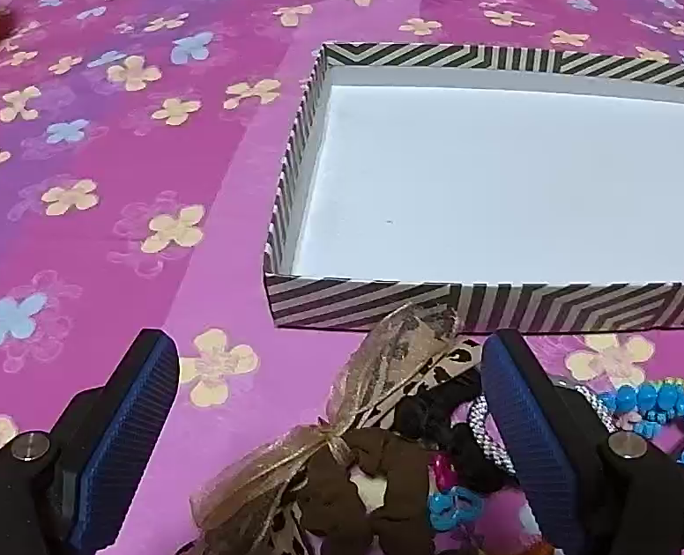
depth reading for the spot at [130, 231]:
12 inches.
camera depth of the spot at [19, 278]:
11 inches.
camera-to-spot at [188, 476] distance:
8 inches.
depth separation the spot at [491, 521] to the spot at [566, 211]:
4 inches.
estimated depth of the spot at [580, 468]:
3 inches.
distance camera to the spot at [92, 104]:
16 inches.
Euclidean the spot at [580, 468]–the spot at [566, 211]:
10 inches.
